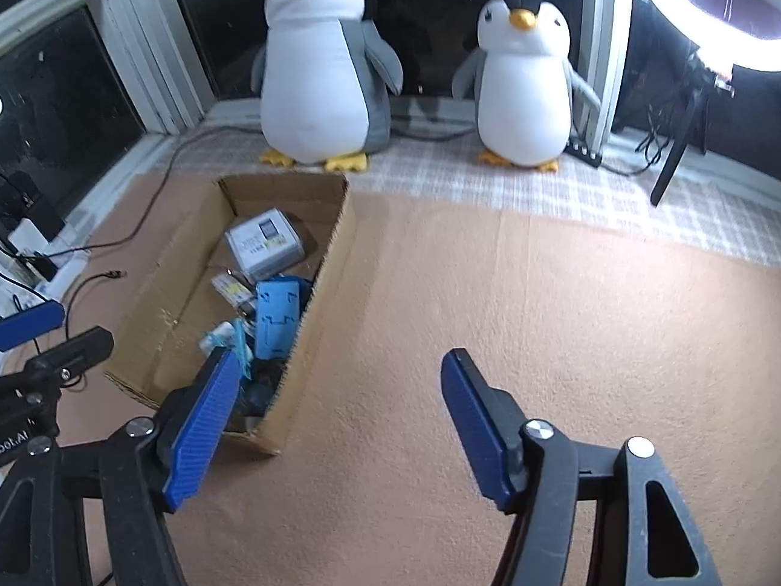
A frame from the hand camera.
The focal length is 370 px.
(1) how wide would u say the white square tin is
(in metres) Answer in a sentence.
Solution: To fit around the white square tin, the fingers should spread 0.071 metres.
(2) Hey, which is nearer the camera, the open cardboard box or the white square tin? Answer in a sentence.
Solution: Between the open cardboard box and the white square tin, the lens is nearest to the open cardboard box.
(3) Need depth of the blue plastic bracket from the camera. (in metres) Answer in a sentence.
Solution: The camera sees the blue plastic bracket at a depth of 0.319 metres.
